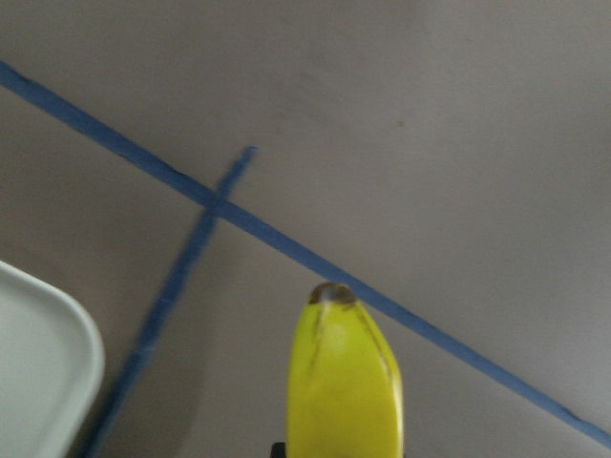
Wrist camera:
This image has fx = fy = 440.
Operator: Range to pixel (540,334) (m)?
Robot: Depth: 0.278 metres.
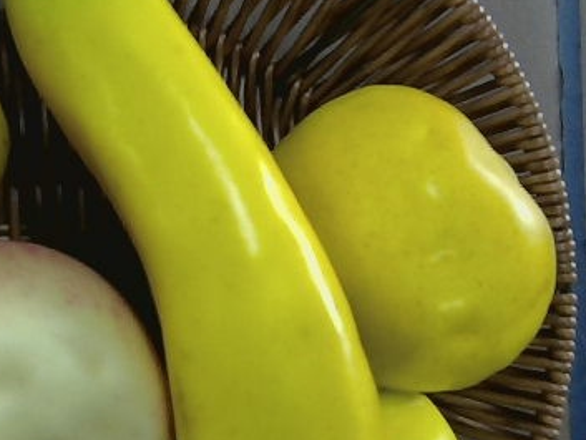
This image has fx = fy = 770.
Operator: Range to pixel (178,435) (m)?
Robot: Depth: 0.141 metres.
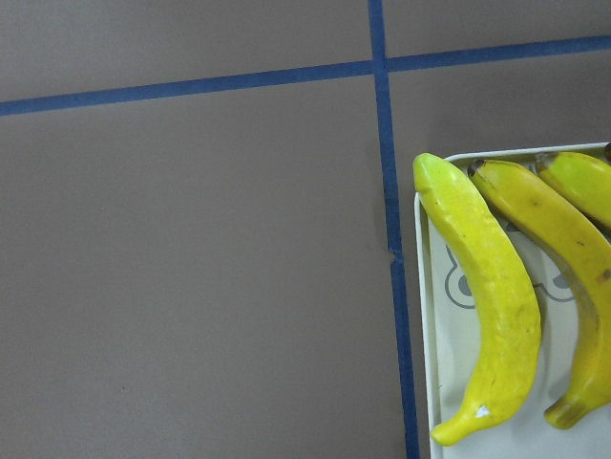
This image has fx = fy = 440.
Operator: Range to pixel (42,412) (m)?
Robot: Depth: 0.349 metres.
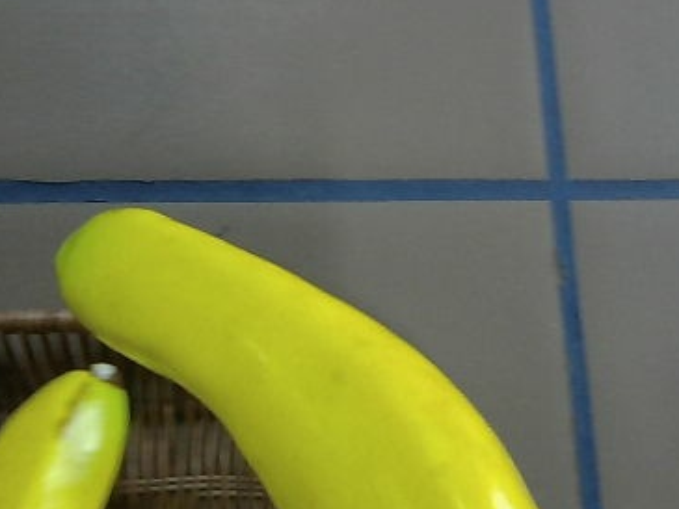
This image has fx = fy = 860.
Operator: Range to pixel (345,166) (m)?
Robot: Depth: 0.387 metres.
